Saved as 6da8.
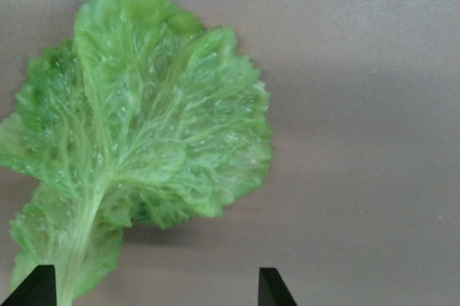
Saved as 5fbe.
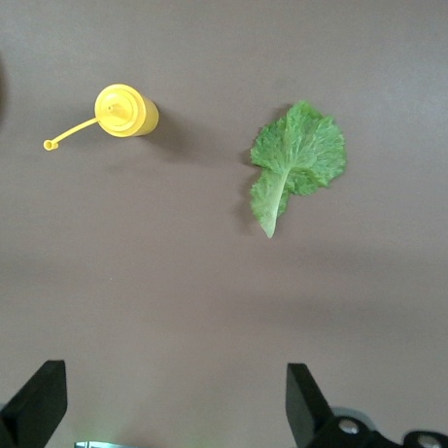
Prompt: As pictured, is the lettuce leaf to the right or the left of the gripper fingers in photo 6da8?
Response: left

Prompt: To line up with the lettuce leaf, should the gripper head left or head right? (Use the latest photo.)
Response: right

